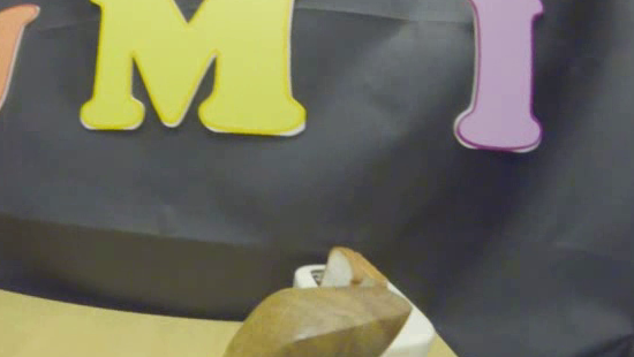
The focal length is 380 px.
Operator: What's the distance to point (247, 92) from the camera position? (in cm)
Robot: Maybe 49.9 centimetres.
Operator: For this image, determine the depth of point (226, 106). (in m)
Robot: About 0.500 metres from the camera.
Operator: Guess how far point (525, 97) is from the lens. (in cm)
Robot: I'd say 48.2 centimetres.
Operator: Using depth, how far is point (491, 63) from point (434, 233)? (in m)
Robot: It's about 0.288 metres.
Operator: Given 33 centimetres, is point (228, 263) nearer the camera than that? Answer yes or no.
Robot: No
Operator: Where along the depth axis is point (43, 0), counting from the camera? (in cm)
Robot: About 48.8 centimetres from the camera.
